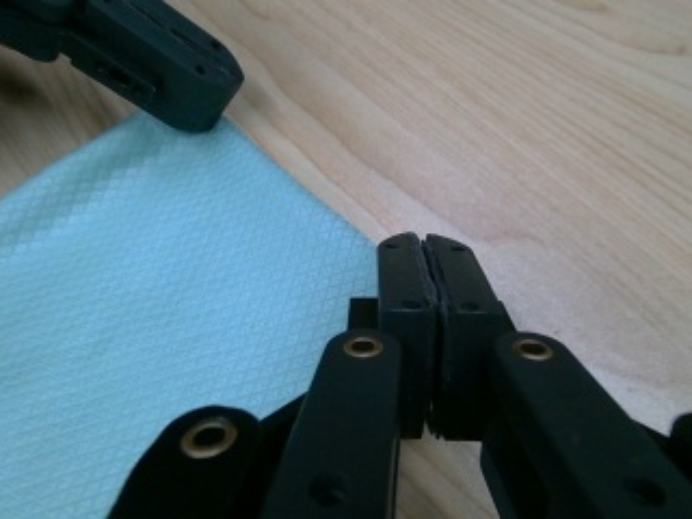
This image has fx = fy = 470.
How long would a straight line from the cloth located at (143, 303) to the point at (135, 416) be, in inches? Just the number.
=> 1.2
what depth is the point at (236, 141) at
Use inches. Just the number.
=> 5.9
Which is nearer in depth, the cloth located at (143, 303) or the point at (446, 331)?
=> point at (446, 331)
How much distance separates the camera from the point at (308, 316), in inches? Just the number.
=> 4.1
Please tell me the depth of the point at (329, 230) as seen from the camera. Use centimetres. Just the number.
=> 13.1
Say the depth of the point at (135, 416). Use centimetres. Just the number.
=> 11.4
